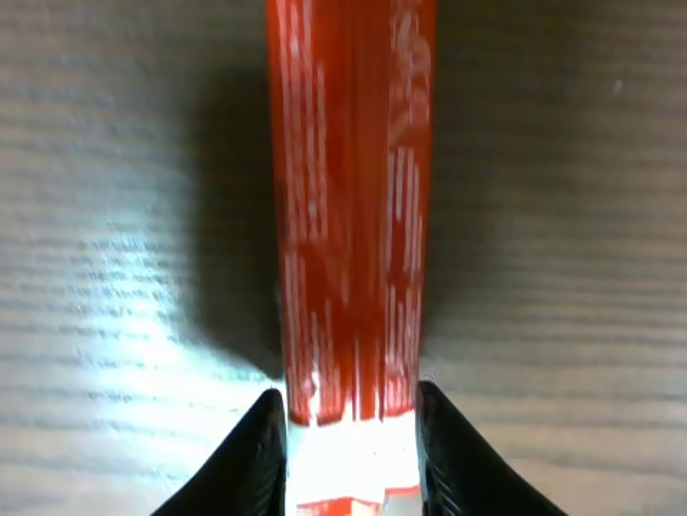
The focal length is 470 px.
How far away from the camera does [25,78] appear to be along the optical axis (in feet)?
0.26

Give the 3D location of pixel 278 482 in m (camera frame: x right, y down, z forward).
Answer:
(-0.012, 0.040, 0.084)

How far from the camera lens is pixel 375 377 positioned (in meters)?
0.09

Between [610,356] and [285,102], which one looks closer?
[285,102]

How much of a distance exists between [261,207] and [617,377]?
0.313 feet

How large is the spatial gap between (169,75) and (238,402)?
0.230ft

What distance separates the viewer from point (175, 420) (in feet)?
0.35

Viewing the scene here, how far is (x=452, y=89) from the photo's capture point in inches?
3.48

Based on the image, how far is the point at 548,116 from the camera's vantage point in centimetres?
9.2

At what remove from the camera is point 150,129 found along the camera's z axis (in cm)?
8.5

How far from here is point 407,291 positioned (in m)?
0.09

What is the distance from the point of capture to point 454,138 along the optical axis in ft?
0.30

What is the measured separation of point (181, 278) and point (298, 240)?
0.095 ft

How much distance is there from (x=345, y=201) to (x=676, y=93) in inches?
2.81

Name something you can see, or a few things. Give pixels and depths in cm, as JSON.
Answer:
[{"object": "red pack", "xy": [351, 215], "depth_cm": 8.2}]

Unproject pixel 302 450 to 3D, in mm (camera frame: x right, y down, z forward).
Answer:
(-8, 40, 96)

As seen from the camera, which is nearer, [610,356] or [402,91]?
[402,91]
